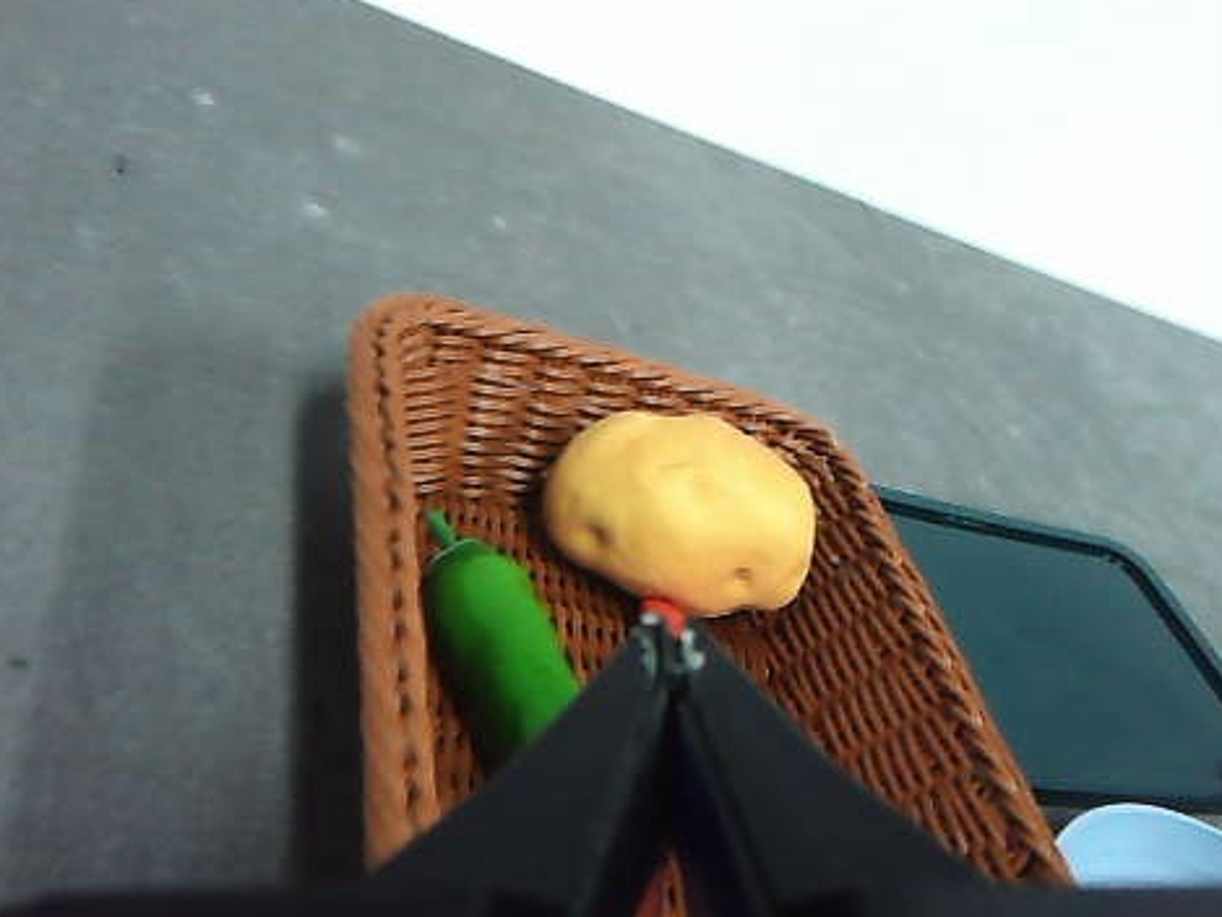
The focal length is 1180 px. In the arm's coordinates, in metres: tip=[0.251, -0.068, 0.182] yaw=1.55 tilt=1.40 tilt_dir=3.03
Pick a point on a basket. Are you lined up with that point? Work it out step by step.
Basket: at (394, 577)
Where the gripper would land if lowered vertically: below the picture
Gap right in the picture ≈ -0.018 m
Gap up in the picture ≈ 0.122 m
Picture right, in the arm's axes = (cos(yaw), sin(yaw)) = (cos(1.55), sin(1.55)) = (0.021, 1.000)
Picture up, in the arm's axes = (-sin(yaw), cos(yaw)) = (-1.000, 0.021)
Move = gap right × picture right + gap up × picture up = -0.018 × (0.021, 1.000) + 0.122 × (-1.000, 0.021) = (-0.122, -0.015) m
Target = tip + move = (0.251, -0.068) + (-0.122, -0.015) = (0.129, -0.083) m
Distance to move = √((-0.122)² + (-0.015)²) = 0.123 m
Lined up (within 0.02 m)? 0.123 ≥ 0.02, so no
